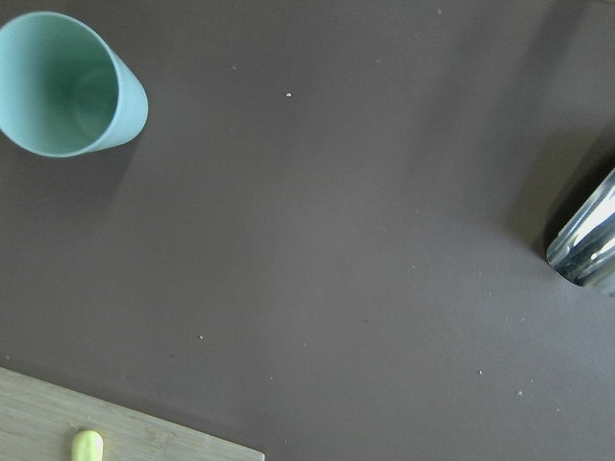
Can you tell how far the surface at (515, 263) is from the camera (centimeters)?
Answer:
35.6
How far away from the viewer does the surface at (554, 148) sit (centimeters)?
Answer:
34.3
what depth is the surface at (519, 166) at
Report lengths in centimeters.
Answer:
34.4
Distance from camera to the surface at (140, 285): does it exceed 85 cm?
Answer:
no
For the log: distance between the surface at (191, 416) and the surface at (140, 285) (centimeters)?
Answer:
11.5
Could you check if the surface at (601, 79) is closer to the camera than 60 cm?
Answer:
yes
